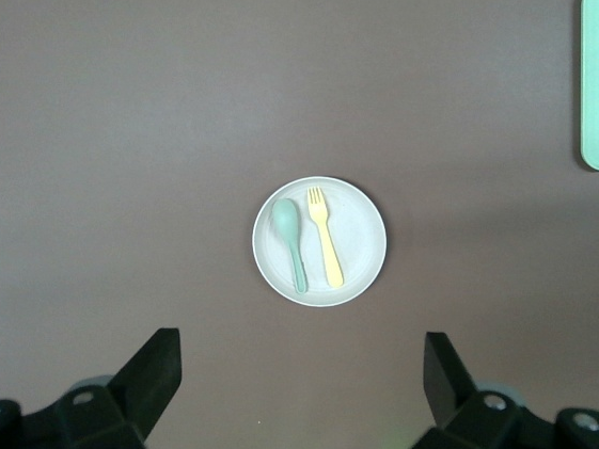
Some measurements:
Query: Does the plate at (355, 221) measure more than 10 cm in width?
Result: Yes
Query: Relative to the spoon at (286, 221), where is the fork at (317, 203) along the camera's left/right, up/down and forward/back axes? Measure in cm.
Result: Right: 4.6 cm / up: 2.7 cm / forward: 0.6 cm
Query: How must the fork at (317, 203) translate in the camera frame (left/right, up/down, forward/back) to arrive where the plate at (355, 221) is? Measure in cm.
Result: Right: 5.6 cm / down: 2.8 cm / forward: 0.9 cm
